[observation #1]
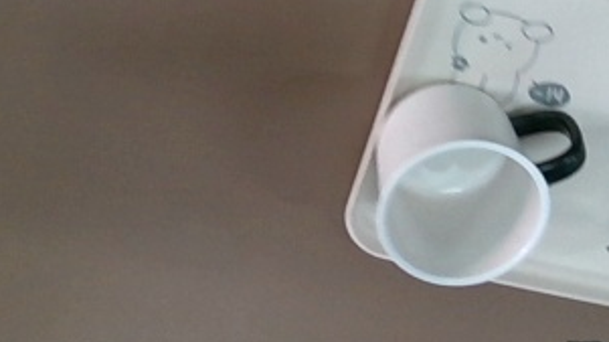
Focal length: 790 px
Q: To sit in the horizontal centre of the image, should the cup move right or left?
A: left
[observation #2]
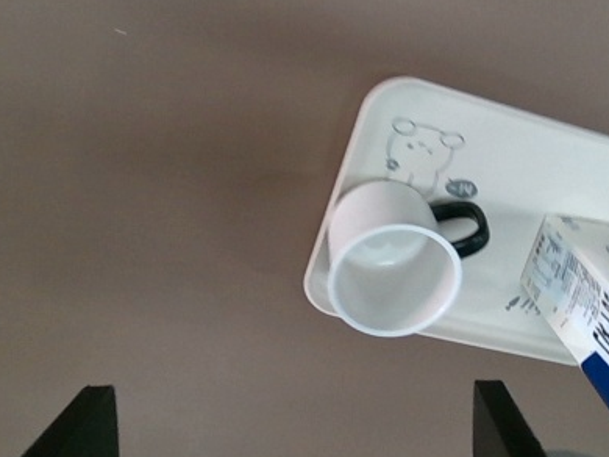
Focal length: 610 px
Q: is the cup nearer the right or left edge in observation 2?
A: right
